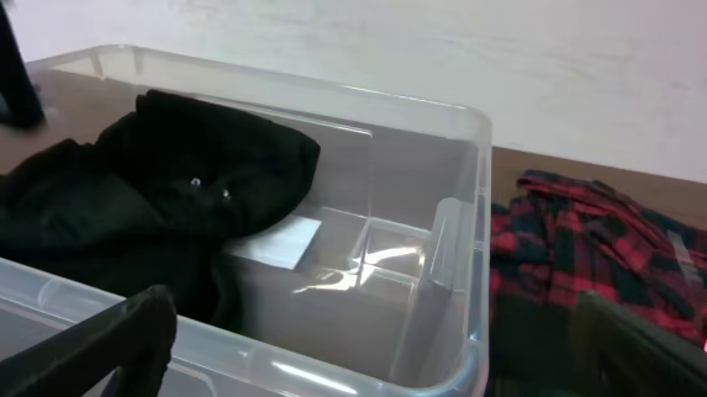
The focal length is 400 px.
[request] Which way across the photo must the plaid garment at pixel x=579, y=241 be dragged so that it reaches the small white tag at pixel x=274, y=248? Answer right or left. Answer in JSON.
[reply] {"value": "left"}
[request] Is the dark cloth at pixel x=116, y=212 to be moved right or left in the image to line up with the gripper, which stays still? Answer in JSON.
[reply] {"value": "right"}
